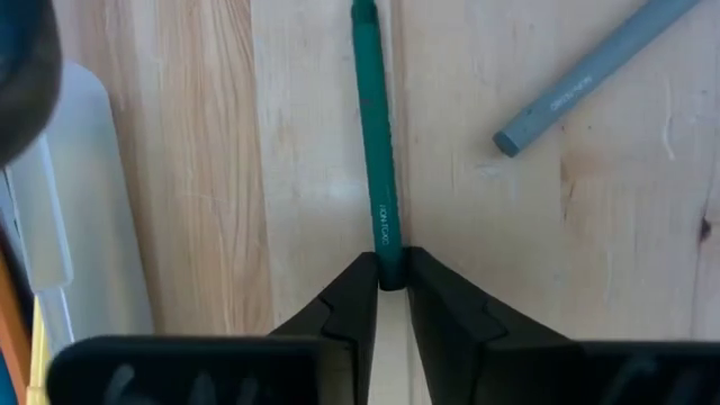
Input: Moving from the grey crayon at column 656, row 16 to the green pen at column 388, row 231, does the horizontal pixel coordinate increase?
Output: no
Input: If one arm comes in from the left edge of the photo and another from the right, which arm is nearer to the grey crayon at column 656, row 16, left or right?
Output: right
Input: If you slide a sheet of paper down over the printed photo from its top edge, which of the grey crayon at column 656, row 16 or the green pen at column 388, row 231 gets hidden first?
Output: the grey crayon
